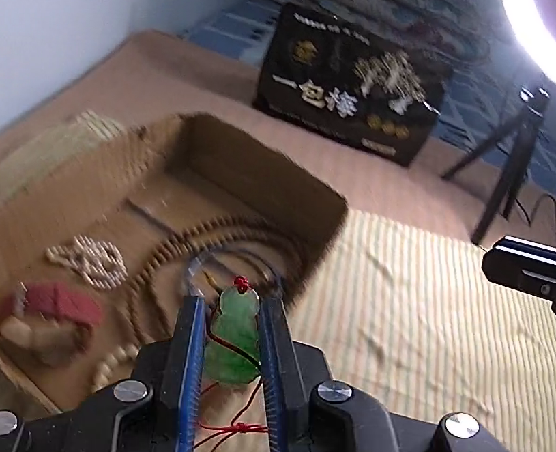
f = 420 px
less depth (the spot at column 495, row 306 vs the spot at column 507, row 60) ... The spot at column 495, row 306
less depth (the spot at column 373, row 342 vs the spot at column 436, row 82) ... The spot at column 373, row 342
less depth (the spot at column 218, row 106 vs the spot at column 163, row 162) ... The spot at column 163, row 162
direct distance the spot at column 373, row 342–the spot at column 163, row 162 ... 9.3 inches
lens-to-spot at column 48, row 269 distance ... 10.4 inches
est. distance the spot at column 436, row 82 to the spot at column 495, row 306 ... 10.9 inches
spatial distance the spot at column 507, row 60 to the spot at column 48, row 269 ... 50.8 inches
